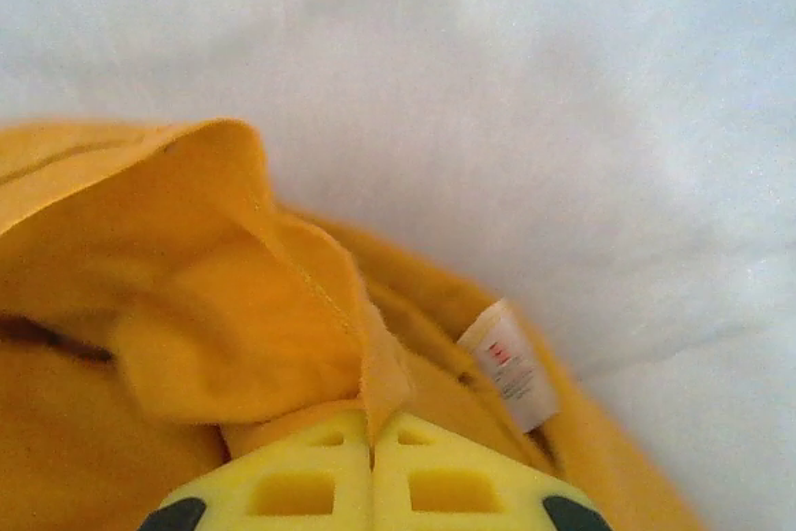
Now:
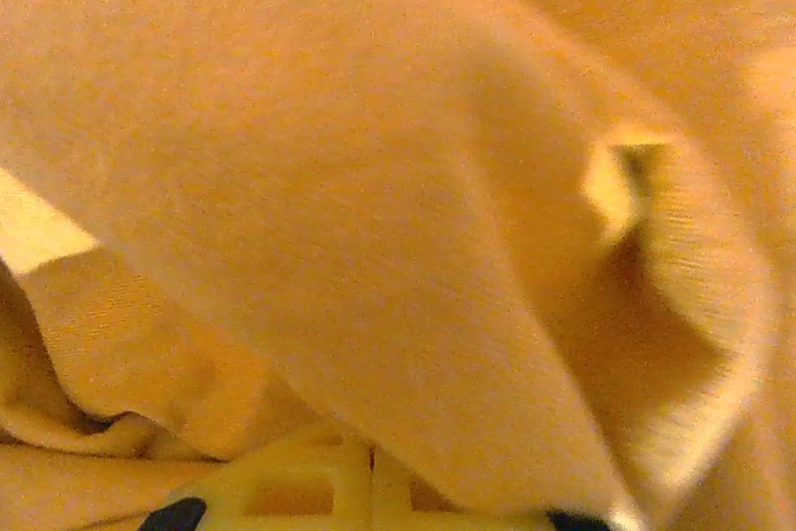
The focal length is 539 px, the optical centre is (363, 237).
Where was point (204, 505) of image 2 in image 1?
on the gripper
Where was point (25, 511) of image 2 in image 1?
out of view
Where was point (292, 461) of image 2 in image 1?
moved
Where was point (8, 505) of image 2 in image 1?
out of view
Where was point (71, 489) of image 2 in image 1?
out of view
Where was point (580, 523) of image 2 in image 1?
on the gripper
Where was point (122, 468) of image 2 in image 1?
out of view
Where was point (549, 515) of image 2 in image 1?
on the gripper
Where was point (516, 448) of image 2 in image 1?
out of view
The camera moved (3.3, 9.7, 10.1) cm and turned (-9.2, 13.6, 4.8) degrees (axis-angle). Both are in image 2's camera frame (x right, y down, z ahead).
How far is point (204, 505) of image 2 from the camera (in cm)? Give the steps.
Same point in image 1: it moves with the camera, so can't triangulate
Depth by eye ≈ 6.5 cm
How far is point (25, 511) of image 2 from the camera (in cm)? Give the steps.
Same point in image 1: out of view, so can't triangulate
Depth by eye ≈ 10.4 cm
